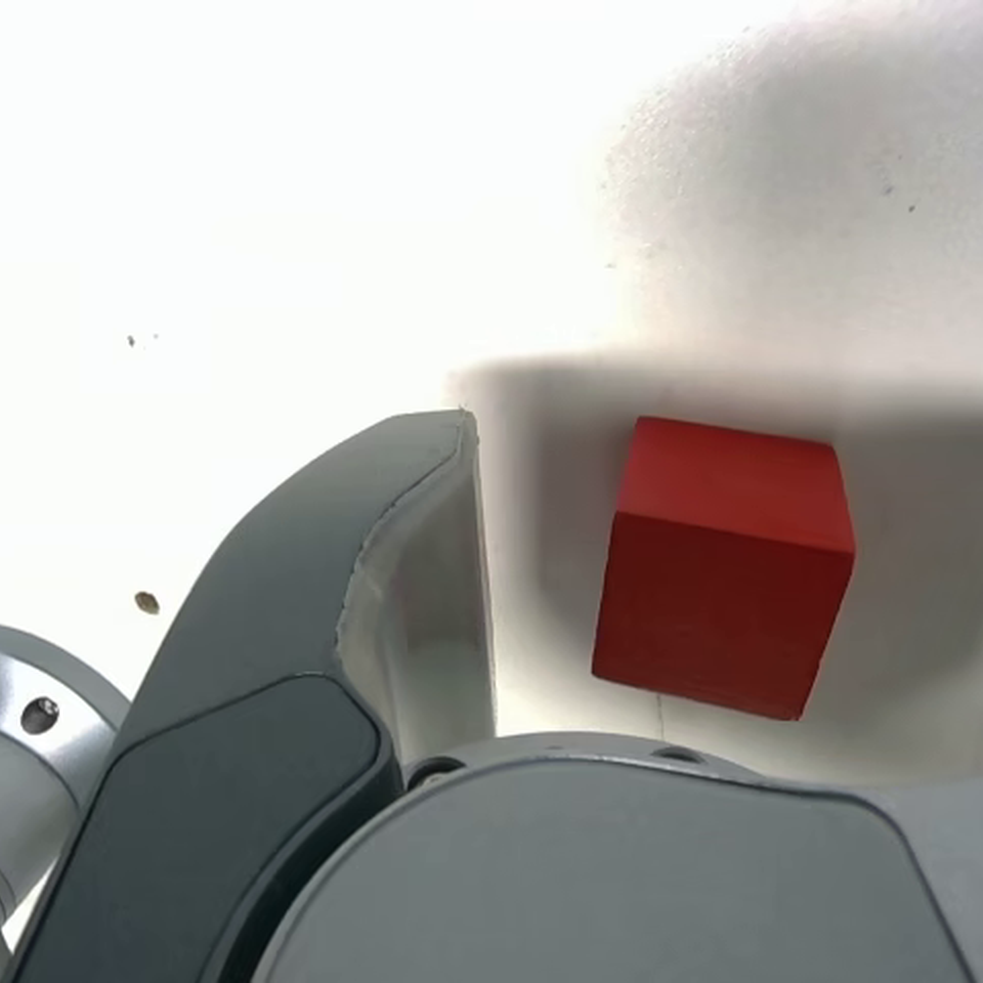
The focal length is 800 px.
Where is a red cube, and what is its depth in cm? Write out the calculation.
Position in the image: (730, 564)
Edge pixels: (612, 540), (844, 590)
Apparent size = sqrt((844 - 612)**2 + (590 - 540)**2) = 237 px
True size ~ 3.8 cm
Distance = focal length * true size / apparent size = 800 * 3.8 / 237 = 12.8 cm
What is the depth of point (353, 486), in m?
0.099
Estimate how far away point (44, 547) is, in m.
0.248
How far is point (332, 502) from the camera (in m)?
0.097
